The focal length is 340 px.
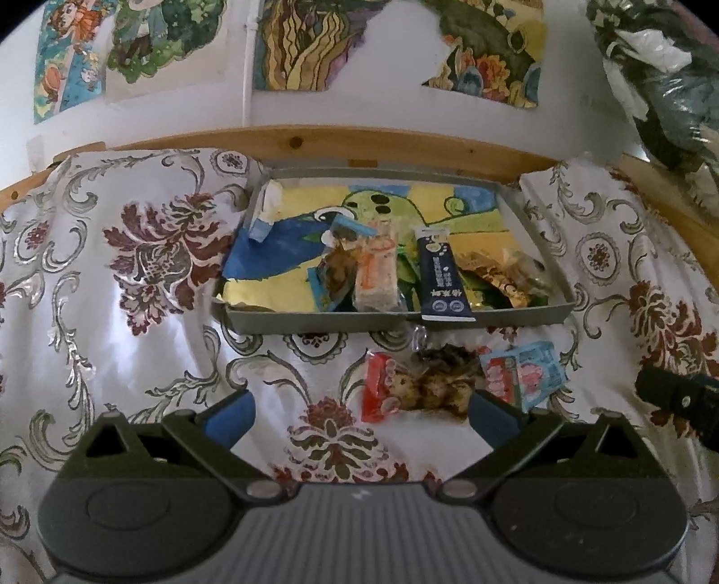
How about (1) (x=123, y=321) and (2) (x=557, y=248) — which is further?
(2) (x=557, y=248)

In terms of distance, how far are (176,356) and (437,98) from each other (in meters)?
0.563

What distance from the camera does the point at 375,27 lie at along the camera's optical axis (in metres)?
0.411

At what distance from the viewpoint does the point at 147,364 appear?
9.55 inches

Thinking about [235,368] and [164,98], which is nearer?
[235,368]

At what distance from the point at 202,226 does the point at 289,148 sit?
0.218 metres

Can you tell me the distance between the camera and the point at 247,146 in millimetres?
452

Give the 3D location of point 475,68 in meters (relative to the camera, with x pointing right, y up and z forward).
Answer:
(0.205, 0.443, 0.462)

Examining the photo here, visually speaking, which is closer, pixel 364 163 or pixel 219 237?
pixel 219 237

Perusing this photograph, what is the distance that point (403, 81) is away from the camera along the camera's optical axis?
1.554ft

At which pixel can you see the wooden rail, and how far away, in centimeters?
(315, 139), 46.3 centimeters

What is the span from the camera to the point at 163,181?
0.330 m

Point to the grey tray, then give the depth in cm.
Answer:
(315,321), 28.8 cm

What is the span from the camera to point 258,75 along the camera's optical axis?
0.439 meters

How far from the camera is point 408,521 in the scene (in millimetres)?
50

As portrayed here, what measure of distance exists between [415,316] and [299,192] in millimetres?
262

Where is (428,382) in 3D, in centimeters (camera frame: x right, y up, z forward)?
(5.5, -5.9, 27.3)

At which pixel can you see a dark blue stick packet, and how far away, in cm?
(441, 274), 31.5 cm

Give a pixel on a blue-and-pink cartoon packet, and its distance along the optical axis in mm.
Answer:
(526, 373), 293 mm

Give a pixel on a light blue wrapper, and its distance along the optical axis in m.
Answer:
(328,288), 0.312 m

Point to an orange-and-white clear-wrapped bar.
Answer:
(375, 274)

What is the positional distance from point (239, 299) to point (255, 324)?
0.088 feet

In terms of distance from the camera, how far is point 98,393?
204 millimetres
